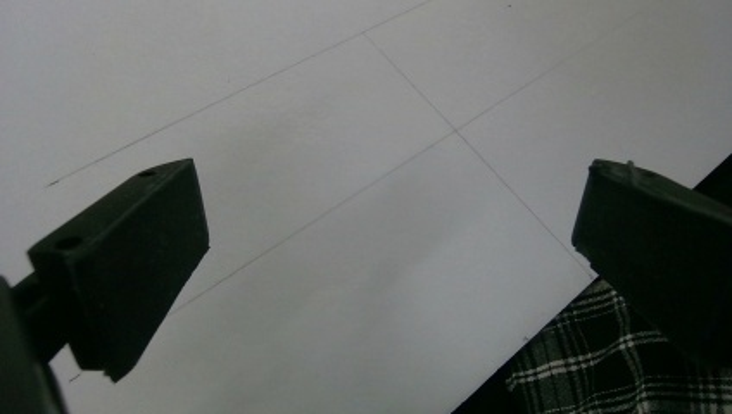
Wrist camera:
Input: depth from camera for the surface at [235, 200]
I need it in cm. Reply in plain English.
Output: The distance from the camera to the surface at [235, 200] is 19.3 centimetres.
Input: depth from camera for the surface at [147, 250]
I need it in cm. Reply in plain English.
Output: The distance from the camera to the surface at [147, 250] is 6.9 centimetres.
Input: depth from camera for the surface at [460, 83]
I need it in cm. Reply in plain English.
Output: The distance from the camera to the surface at [460, 83] is 23.5 centimetres.
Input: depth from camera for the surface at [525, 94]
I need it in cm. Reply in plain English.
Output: The distance from the camera to the surface at [525, 94] is 23.5 centimetres.
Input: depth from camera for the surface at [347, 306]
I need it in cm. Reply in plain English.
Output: The distance from the camera to the surface at [347, 306] is 17.6 centimetres.
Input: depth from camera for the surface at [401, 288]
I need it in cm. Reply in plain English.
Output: The distance from the camera to the surface at [401, 288] is 18.1 centimetres.
